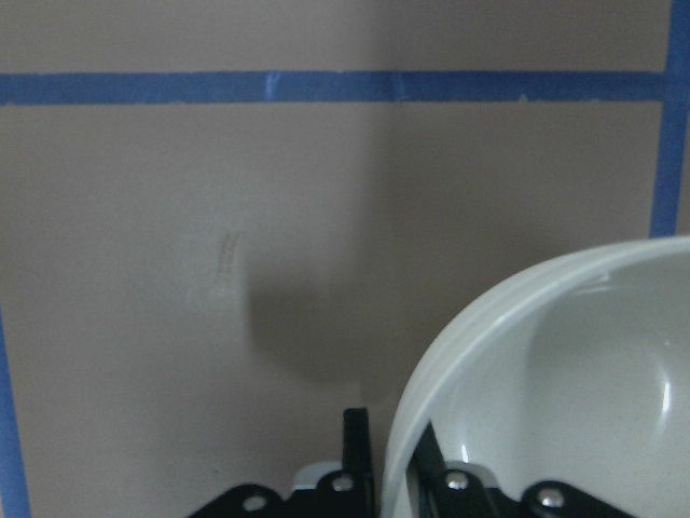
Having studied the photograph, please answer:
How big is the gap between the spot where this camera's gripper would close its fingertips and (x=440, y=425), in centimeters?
2.8

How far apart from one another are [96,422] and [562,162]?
7.55 inches

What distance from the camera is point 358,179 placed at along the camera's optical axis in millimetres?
173

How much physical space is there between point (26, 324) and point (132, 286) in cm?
4.0

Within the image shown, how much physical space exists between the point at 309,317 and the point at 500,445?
0.279 feet

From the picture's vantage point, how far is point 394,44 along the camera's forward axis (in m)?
0.166

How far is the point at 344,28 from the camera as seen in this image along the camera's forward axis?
0.164m

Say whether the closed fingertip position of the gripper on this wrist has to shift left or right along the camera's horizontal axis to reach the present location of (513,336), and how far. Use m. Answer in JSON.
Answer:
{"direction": "right", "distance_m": 0.046}

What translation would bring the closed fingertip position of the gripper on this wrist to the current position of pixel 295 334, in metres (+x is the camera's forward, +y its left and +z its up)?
(0.021, 0.031, 0.031)

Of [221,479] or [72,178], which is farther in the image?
[221,479]

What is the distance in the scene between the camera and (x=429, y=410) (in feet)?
0.477

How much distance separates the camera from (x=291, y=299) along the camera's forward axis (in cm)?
17.9

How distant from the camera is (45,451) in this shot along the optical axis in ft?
0.601

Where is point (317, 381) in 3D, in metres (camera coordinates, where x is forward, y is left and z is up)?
(0.185, 0.011, -0.044)

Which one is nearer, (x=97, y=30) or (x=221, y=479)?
(x=97, y=30)

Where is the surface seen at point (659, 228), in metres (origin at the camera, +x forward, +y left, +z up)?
(0.183, -0.114, 0.012)

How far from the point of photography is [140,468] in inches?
7.35

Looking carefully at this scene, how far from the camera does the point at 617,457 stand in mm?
186

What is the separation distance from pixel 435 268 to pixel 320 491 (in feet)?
0.302

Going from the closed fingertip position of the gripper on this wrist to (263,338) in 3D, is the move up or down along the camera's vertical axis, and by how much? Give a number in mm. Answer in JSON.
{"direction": "up", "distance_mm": 30}

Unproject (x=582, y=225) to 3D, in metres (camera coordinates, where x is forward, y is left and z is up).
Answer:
(0.180, -0.085, 0.013)

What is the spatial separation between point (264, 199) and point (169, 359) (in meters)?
0.068

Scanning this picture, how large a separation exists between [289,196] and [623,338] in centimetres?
12.9

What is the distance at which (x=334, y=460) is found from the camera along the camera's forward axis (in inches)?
7.52

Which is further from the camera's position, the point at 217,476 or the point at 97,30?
the point at 217,476
